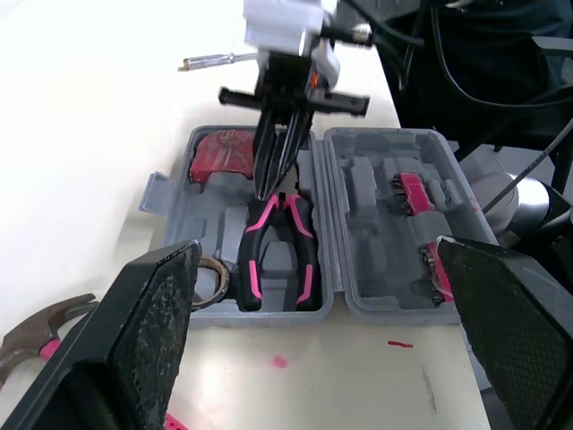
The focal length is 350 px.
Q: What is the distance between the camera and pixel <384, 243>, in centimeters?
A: 27.0cm.
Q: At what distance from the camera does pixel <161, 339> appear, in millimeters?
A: 72mm.
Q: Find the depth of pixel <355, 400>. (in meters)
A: 0.211m.
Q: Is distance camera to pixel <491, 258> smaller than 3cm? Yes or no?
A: No.
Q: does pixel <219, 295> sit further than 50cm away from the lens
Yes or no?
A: No.
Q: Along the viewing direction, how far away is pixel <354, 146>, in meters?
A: 0.346m.
